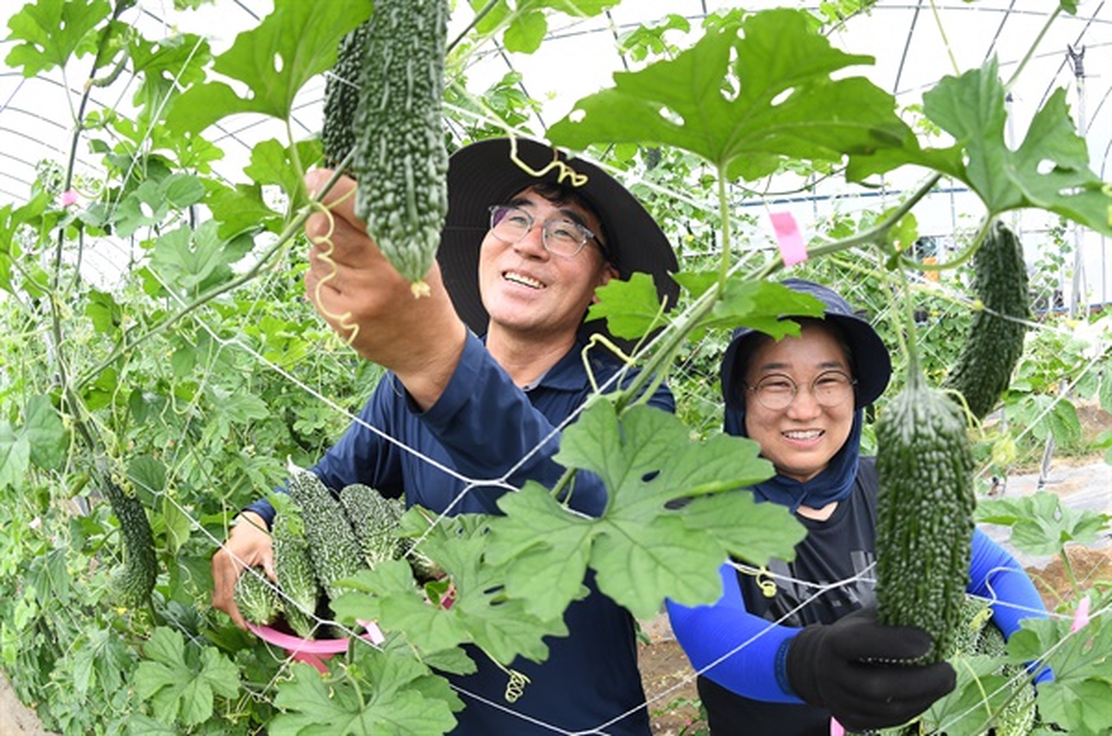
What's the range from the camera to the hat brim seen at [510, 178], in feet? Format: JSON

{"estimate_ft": 6.5}

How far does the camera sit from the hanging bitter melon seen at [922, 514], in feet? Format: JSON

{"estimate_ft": 4.2}

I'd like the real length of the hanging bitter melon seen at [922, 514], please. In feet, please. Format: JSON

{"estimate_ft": 0.8}

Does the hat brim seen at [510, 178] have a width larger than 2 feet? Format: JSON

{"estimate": false}

